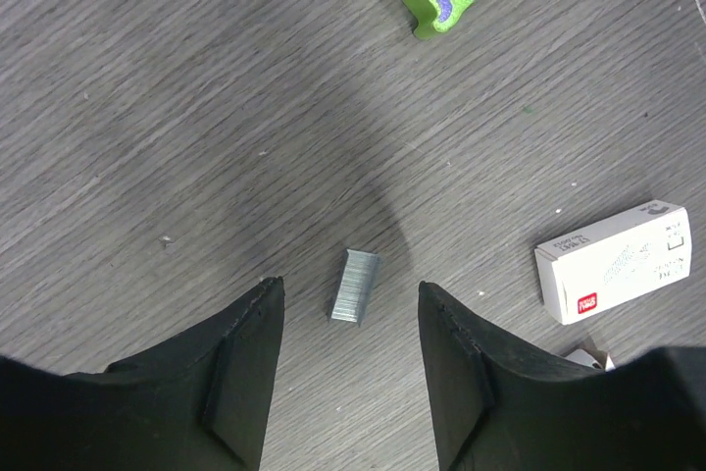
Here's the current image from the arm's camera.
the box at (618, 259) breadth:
1.3 inches
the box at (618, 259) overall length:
2.3 inches
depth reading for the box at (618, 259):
6.3 inches
